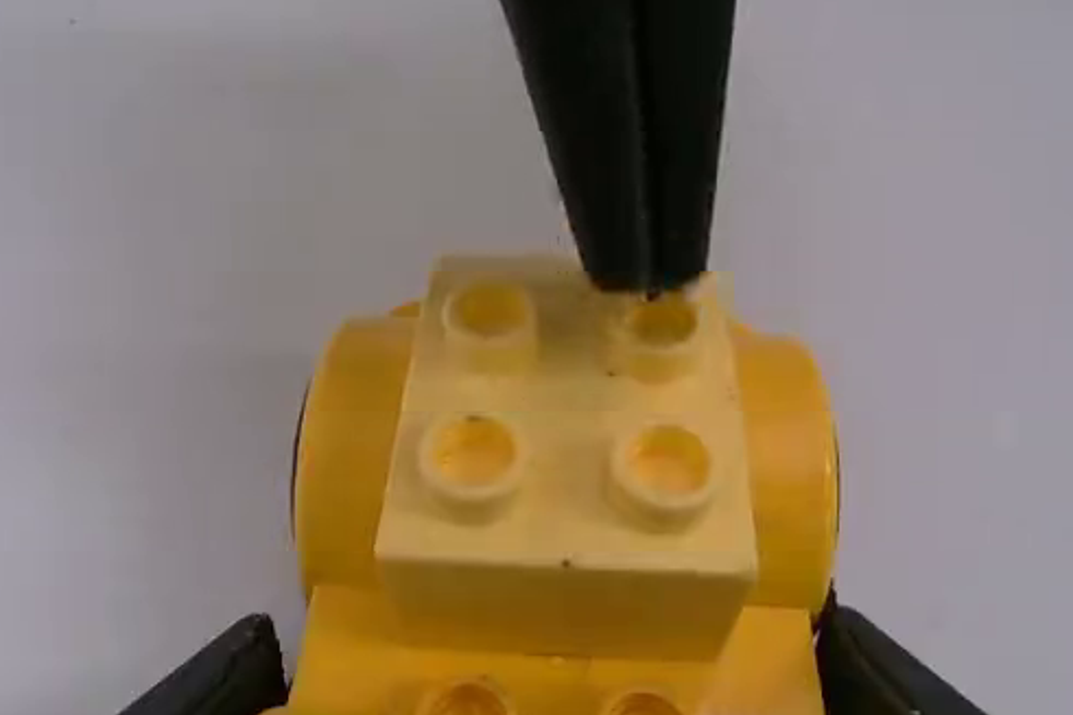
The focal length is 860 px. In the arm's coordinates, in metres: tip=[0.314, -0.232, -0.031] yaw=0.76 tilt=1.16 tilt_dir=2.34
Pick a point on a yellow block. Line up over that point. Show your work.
Yellow block: at (571, 514)
Spot straight below the gripper: (547, 659)
Gap right in the picture ~ 0.003 m
Gap up in the picture ~ 0.000 m
Picture right, in the arm's axes = (cos(yaw), sin(yaw)) = (cos(0.76), sin(0.76)) = (0.725, 0.689)
Picture up, in the arm's axes = (-sin(yaw), cos(yaw)) = (-0.689, 0.725)
Move = gap right * picture right + gap up * picture up = 0.003 * (0.725, 0.689) + 0.000 * (-0.689, 0.725) = (0.002, 0.002) m
New position = tip + move = (0.314, -0.232) + (0.002, 0.002) = (0.316, -0.230) m
Distance to move = sqrt(0.002**2 + 0.002**2) = 0.003 m
Already lined up (within 0.02 m)? 0.003 < 0.02, so yes
